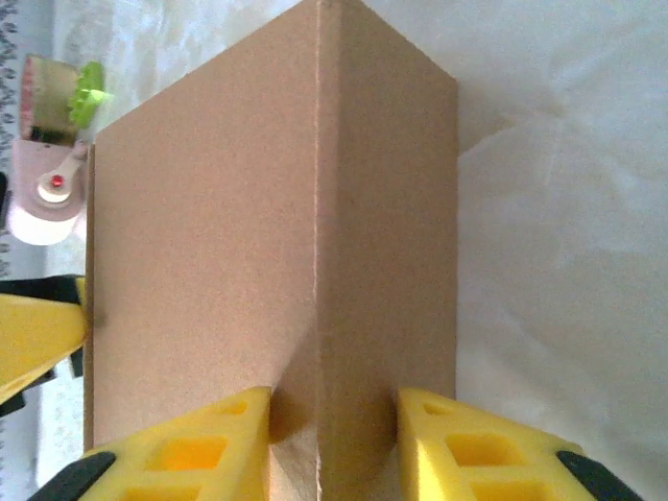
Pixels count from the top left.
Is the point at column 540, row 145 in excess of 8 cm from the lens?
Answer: Yes.
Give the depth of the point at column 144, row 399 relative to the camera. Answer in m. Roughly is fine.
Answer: Depth: 0.14 m.
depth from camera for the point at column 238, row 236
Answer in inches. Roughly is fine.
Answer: Looks like 4 in.
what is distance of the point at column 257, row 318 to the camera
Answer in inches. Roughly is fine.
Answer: Somewhere near 4 in.
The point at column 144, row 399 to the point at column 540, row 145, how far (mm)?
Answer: Roughly 142 mm in a straight line.
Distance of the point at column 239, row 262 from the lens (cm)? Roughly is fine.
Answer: 10 cm.
